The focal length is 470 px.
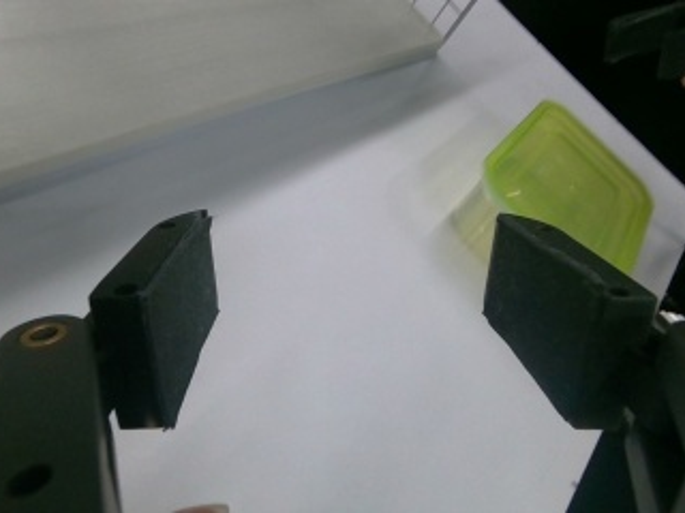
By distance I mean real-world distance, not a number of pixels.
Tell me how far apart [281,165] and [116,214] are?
97 mm

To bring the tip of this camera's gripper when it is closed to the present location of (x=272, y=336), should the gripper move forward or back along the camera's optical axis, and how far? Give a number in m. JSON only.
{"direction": "forward", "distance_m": 0.106}

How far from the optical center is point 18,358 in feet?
0.210

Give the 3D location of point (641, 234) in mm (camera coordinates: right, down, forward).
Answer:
(198, -15, 317)

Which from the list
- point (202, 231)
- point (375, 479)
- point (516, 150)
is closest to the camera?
point (202, 231)

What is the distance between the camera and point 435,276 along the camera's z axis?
0.282 m

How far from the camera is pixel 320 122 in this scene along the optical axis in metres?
0.301

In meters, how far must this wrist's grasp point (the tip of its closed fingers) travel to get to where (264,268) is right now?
0.128

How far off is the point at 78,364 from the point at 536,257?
82 millimetres

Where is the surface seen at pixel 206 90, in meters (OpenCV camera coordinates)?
(-0.075, -0.092, 0.253)

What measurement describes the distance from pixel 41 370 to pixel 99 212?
160mm

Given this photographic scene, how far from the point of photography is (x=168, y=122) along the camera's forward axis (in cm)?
23.2

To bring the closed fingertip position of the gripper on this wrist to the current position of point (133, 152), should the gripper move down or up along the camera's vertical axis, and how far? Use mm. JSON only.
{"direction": "up", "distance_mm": 47}

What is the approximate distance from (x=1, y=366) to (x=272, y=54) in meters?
0.271

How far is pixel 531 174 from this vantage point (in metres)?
0.297

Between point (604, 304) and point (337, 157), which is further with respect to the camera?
point (337, 157)

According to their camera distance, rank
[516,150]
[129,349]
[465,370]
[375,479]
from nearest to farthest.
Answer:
1. [129,349]
2. [375,479]
3. [465,370]
4. [516,150]

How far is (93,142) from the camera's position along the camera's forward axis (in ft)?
0.675

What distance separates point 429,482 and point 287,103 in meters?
0.229

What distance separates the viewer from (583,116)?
49.8cm

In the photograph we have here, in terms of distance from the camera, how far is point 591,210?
310mm

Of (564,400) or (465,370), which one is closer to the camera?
(564,400)

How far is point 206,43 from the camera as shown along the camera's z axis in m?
0.268

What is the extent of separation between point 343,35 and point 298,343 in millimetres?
234

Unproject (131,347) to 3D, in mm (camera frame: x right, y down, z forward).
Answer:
(-34, 15, 73)

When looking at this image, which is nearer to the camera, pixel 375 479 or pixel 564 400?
pixel 564 400

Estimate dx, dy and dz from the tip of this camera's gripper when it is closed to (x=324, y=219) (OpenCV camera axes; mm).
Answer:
(-10, -17, 155)
